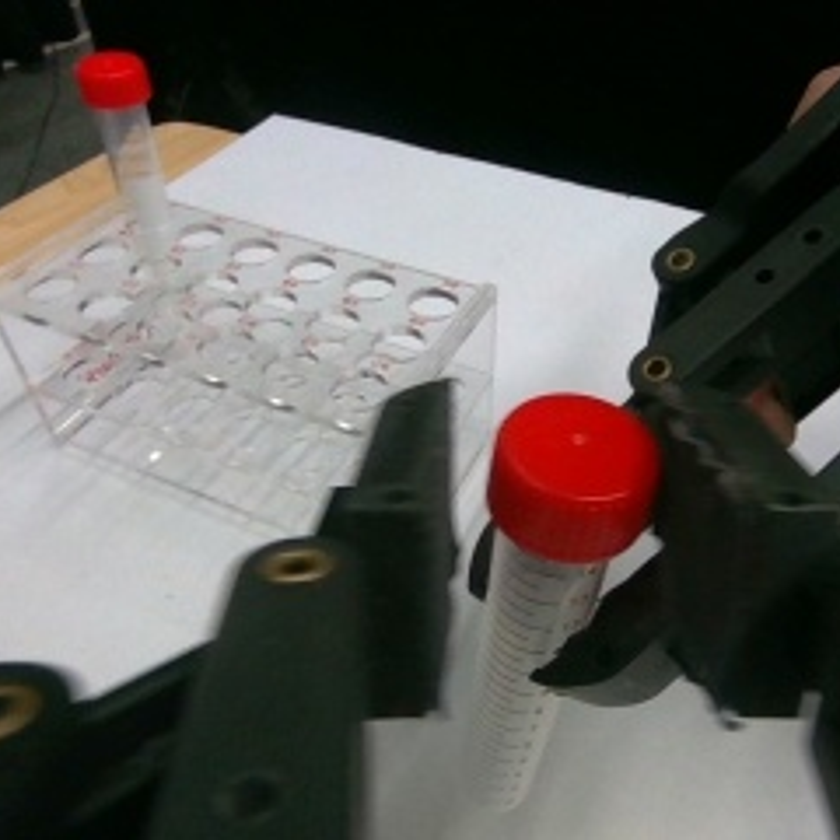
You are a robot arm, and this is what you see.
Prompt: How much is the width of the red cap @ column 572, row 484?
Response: 0.020 metres.

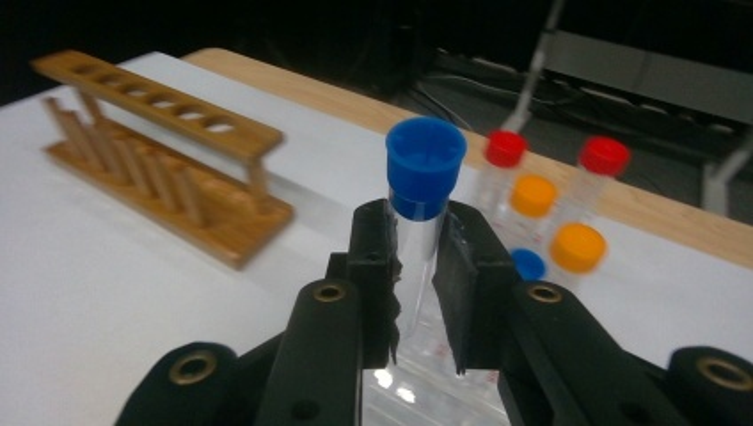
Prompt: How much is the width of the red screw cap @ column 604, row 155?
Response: 0.022 metres.

